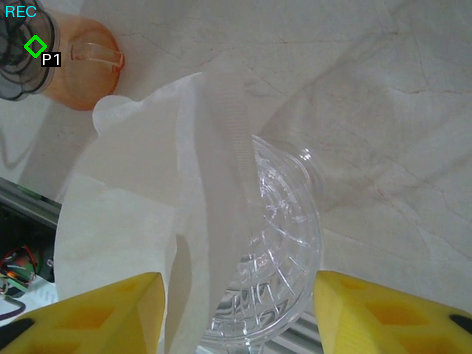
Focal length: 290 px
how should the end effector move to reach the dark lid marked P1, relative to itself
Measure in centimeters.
The TCP reaches the dark lid marked P1 after a tool-frame translation of 17.5 centimetres left, 6.5 centimetres up and 20.8 centimetres forward.
